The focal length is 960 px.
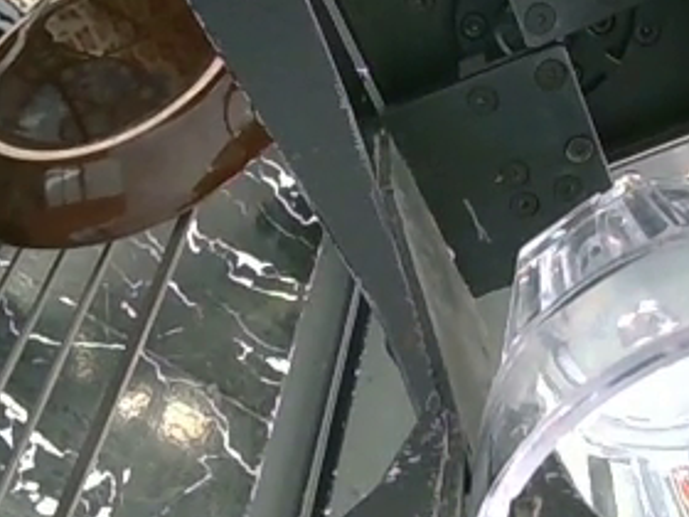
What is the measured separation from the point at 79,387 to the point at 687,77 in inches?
12.39

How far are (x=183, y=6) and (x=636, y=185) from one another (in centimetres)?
26.2

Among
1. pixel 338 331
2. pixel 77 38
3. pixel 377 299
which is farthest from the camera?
pixel 338 331

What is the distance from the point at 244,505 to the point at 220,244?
13.6cm

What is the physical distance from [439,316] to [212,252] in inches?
13.96

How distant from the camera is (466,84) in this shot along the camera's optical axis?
192 mm

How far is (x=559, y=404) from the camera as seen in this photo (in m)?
0.11

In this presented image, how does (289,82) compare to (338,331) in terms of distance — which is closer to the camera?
(289,82)

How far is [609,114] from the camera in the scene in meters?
0.20

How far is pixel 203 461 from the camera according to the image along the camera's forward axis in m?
0.46

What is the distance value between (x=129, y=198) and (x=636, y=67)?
20.6 centimetres

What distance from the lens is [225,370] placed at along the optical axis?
48.6cm

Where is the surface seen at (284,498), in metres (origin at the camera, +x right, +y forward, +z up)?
(-0.029, 0.482, -0.120)

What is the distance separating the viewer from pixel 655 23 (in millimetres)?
190

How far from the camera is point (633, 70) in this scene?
0.20m

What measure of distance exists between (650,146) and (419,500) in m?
0.12

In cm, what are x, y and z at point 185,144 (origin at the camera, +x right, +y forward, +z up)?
(-5.4, 35.2, 4.0)

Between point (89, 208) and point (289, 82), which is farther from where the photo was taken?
point (89, 208)

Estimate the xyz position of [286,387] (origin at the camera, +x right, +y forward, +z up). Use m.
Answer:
(-0.029, 0.510, -0.068)

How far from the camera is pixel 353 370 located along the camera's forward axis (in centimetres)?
54.7

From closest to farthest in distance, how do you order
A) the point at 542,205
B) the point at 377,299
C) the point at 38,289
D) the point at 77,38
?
the point at 377,299
the point at 542,205
the point at 77,38
the point at 38,289

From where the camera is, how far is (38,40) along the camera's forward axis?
0.41 meters
